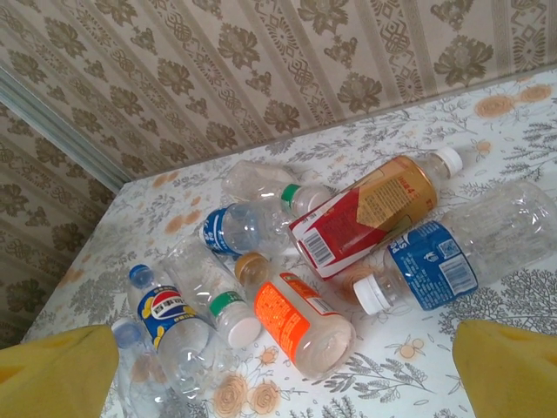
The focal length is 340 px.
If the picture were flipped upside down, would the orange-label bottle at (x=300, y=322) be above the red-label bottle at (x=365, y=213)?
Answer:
yes
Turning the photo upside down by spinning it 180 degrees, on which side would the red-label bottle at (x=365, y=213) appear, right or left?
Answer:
left
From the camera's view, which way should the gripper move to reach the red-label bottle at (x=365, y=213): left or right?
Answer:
right
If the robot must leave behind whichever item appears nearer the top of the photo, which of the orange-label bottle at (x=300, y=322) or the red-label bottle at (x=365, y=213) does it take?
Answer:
the orange-label bottle
